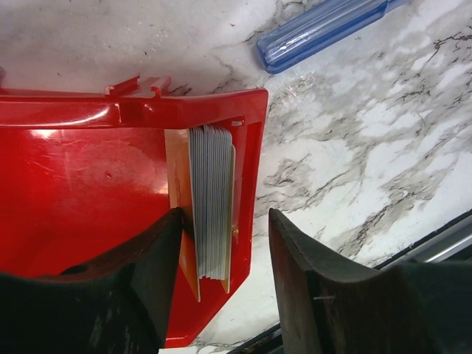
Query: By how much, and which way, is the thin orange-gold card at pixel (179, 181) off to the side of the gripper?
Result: Roughly 22 millimeters left.
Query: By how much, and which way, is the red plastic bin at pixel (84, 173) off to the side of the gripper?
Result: Roughly 90 millimeters left.
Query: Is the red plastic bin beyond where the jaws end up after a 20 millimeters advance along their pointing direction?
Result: Yes
